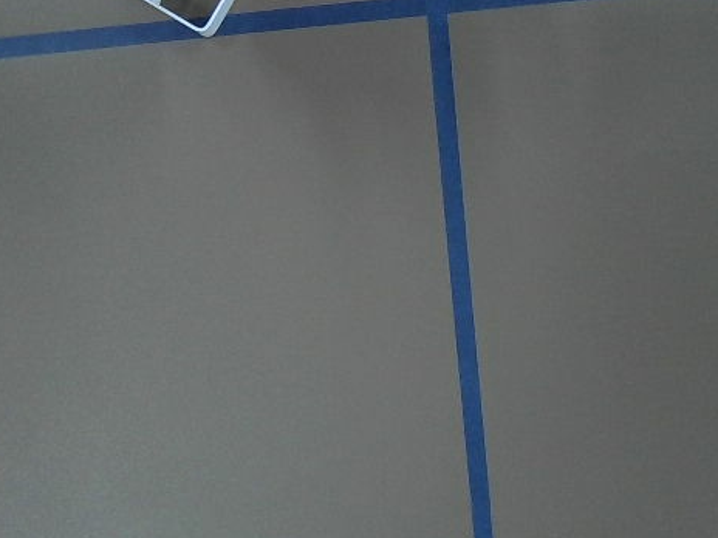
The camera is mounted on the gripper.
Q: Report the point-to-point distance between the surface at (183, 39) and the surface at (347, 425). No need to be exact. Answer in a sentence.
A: The surface at (183, 39) and the surface at (347, 425) sit about 210 mm from each other.
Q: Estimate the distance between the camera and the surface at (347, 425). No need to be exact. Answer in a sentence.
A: Along the camera's viewing axis, the surface at (347, 425) is 374 mm out.
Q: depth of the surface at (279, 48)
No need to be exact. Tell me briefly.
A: The depth of the surface at (279, 48) is 348 mm.
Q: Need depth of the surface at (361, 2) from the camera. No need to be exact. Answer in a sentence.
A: The z-distance from the camera to the surface at (361, 2) is 343 mm.
